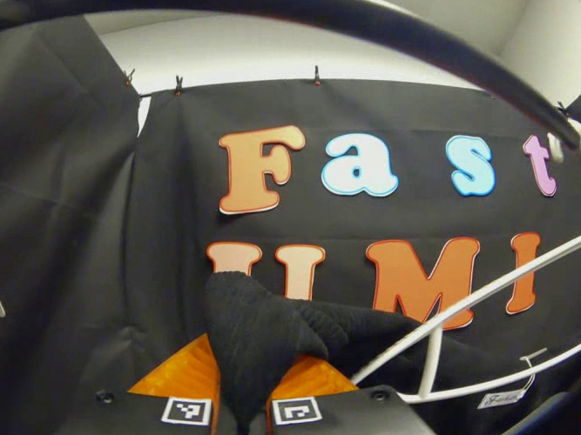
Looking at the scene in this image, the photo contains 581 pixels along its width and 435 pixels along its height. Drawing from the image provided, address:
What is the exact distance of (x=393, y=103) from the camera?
0.871 metres

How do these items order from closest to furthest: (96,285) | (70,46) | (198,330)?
(70,46), (96,285), (198,330)

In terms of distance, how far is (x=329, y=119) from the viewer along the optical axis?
0.880m

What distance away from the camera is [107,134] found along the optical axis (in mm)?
735

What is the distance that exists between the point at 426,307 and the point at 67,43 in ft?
4.270

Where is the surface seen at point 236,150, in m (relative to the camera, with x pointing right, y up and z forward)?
(-0.174, 0.248, 0.877)

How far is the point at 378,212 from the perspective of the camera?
2.580ft

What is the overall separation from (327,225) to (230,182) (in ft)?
1.107

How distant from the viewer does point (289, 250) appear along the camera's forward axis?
0.802m

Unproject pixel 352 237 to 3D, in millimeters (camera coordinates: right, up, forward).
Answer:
(178, -65, 783)

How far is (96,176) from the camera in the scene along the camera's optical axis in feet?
2.261

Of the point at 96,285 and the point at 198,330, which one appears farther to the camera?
the point at 198,330

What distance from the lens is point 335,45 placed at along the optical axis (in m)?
1.181

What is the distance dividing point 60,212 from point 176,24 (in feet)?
5.019

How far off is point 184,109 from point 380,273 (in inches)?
36.72

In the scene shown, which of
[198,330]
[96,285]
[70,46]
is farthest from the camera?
[198,330]

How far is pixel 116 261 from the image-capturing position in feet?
2.438

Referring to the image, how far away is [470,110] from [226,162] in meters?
0.989

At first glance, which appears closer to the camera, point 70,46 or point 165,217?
point 70,46

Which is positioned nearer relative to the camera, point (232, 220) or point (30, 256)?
point (30, 256)

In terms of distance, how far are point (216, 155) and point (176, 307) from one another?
0.593 m

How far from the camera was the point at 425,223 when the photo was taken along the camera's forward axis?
753mm

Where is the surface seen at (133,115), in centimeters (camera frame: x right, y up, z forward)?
(-59.4, 44.6, 87.9)
